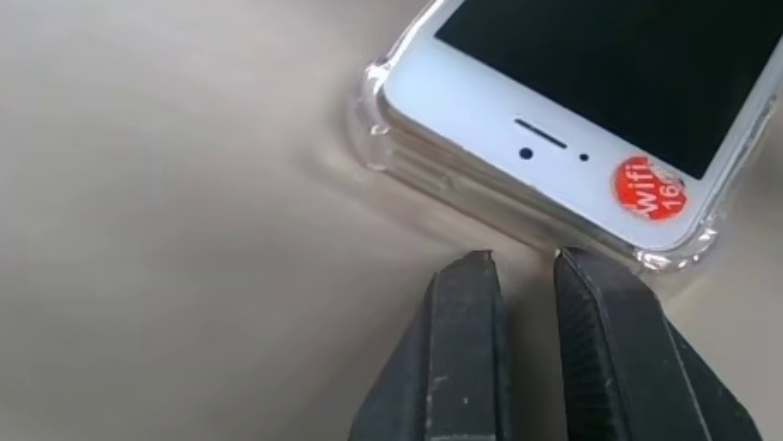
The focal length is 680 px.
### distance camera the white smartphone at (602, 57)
About 11.4 cm

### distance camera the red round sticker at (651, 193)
About 10.4 cm

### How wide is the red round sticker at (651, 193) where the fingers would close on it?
About 1.2 cm

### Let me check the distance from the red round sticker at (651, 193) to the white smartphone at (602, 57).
About 2.7 cm

